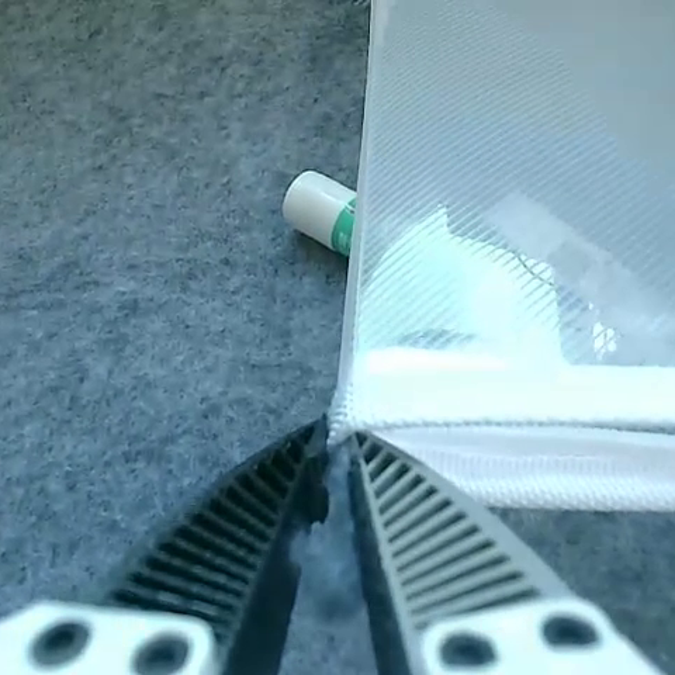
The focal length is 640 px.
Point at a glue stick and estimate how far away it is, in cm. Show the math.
Position in the image: (317, 207)
Edge pixels: (310, 237), (337, 183)
Apparent size = sqrt((337 - 310)**2 + (237 - 183)**2) = 60 px
Physical size ~ 2.1 cm
Distance = focal length * physical size / apparent size = 640 * 2.1 / 60 = 22.4 cm
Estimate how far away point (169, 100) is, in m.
0.278
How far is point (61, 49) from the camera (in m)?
0.307
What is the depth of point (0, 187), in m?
0.269
